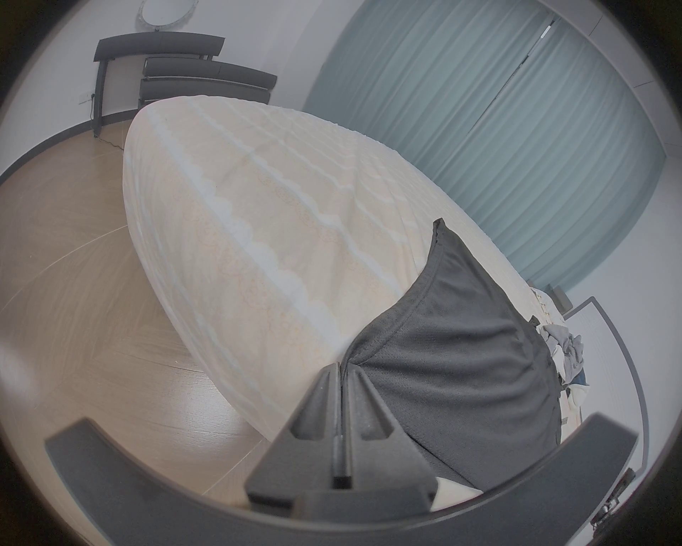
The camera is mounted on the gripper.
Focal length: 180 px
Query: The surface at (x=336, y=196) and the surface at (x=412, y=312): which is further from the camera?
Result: the surface at (x=336, y=196)
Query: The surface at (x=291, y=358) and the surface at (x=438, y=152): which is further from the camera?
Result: the surface at (x=438, y=152)
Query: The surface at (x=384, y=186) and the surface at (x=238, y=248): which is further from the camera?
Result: the surface at (x=384, y=186)
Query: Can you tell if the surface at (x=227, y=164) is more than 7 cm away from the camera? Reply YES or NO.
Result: YES
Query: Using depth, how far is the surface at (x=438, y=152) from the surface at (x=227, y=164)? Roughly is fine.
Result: about 169 cm
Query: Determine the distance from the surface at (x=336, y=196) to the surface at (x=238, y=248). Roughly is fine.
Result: about 13 cm
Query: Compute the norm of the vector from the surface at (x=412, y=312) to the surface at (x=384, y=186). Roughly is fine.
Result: about 26 cm
